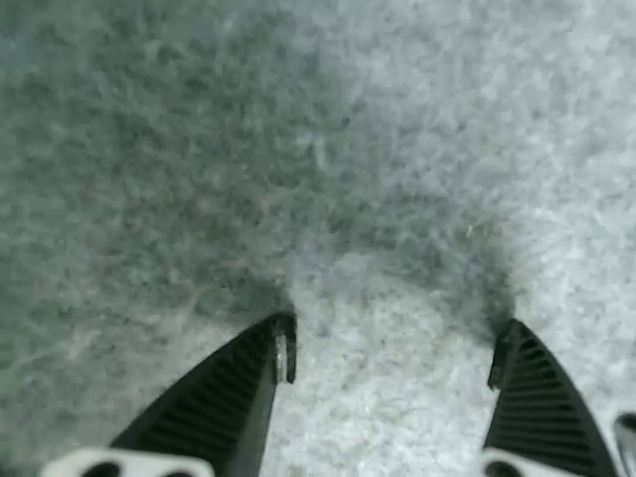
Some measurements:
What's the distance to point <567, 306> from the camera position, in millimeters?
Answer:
That's 115 millimeters.
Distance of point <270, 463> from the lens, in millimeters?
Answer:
Roughly 128 millimeters from the viewpoint.
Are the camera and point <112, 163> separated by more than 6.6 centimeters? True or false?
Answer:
True.
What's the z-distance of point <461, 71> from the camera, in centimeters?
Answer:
About 9.8 centimeters.
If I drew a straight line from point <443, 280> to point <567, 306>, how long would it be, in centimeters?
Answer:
Close to 3.3 centimeters.
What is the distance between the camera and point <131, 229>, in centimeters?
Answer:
Roughly 10.7 centimeters.
